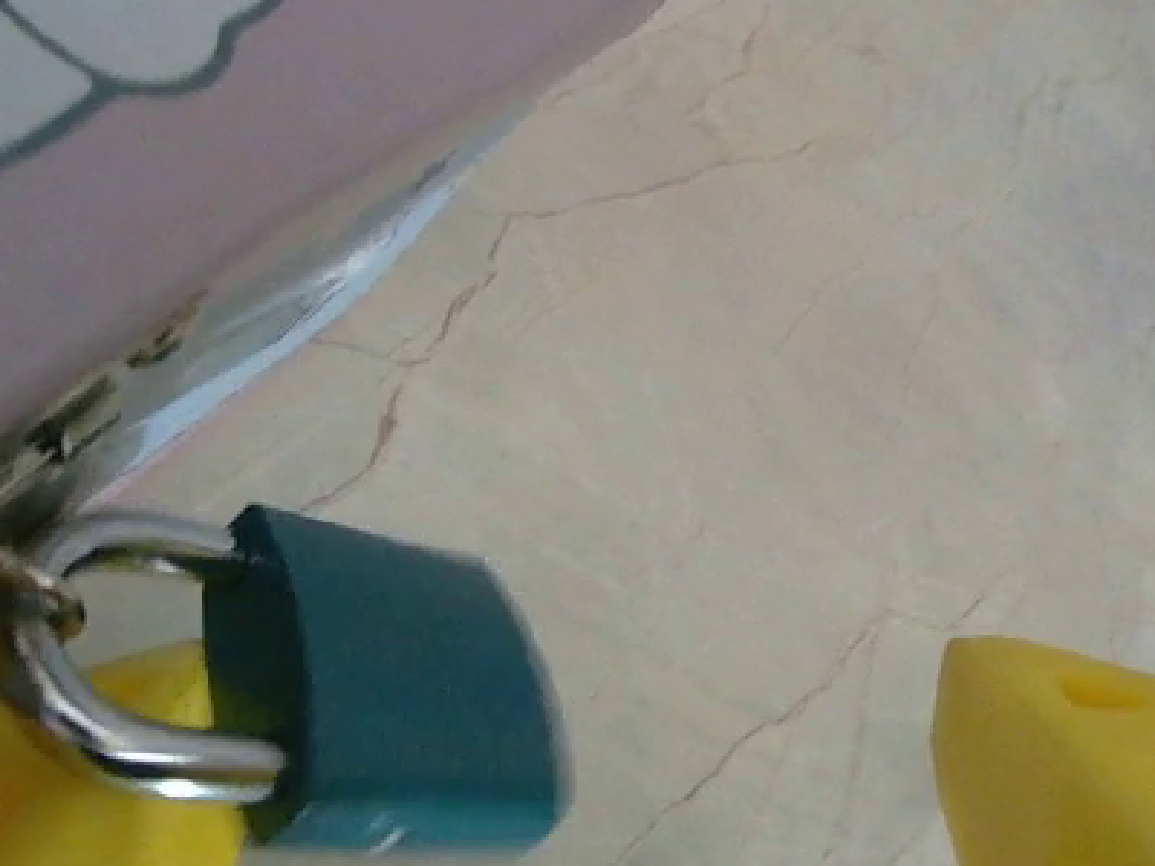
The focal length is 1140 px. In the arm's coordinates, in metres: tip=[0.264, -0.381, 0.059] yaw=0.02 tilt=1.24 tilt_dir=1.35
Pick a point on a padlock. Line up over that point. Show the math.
Padlock: pixel (385, 685)
Going straight down, the gripper lands at: (371, 817)
Offset right in the image: about -0.022 m
Offset up in the image: about -0.006 m (measured parallel to the ground, though from here the point appears above the landing spot)
Image right, in the arm's axes = (cos(yaw), sin(yaw)) = (cos(0.02), sin(0.02)) = (1.000, 0.020)
Image up, in the arm's axes = (-sin(yaw), cos(yaw)) = (-0.020, 1.000)
Move = offset right * image right + offset up * image up = -0.022 * (1.000, 0.020) + (-0.006) * (-0.020, 1.000) = (-0.022, -0.006) m
Target = tip + move = (0.264, -0.381) + (-0.022, -0.006) = (0.242, -0.387) m
Distance to move = sqrt((-0.022)^2 + (-0.006)^2) = 0.023 m
Lined up before the move (within 0.02 m)? 0.023 >= 0.02, so no
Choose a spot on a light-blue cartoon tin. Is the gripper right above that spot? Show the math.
Light-blue cartoon tin: pixel (114, 10)
Going straight down, the gripper lands at: (371, 817)
Offset right in the image: about -0.054 m
Offset up in the image: about 0.013 m
Image right, in the arm's axes = (cos(yaw), sin(yaw)) = (cos(0.02), sin(0.02)) = (1.000, 0.020)
Image up, in the arm's axes = (-sin(yaw), cos(yaw)) = (-0.020, 1.000)
Move = offset right * image right + offset up * image up = -0.054 * (1.000, 0.020) + 0.013 * (-0.020, 1.000) = (-0.054, 0.012) m
Target = tip + move = (0.264, -0.381) + (-0.054, 0.012) = (0.210, -0.369) m
Distance to move = sqrt((-0.054)^2 + 0.012^2) = 0.055 m
Lined up (within 0.02 m)? 0.055 >= 0.02, so no
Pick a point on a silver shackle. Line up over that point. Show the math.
Silver shackle: pixel (59, 665)
Going straight down, the gripper lands at: (371, 817)
Offset right in the image: about -0.042 m
Offset up in the image: about -0.008 m (measured parallel to the ground, though from here the point appears above the landing spot)
Image right, in the arm's axes = (cos(yaw), sin(yaw)) = (cos(0.02), sin(0.02)) = (1.000, 0.020)
Image up, in the arm's axes = (-sin(yaw), cos(yaw)) = (-0.020, 1.000)
Move = offset right * image right + offset up * image up = -0.042 * (1.000, 0.020) + (-0.008) * (-0.020, 1.000) = (-0.042, -0.009) m
Target = tip + move = (0.264, -0.381) + (-0.042, -0.009) = (0.222, -0.390) m
Distance to move = sqrt((-0.042)^2 + (-0.009)^2) = 0.043 m
Lined up before the move (within 0.02 m)? 0.043 >= 0.02, so no
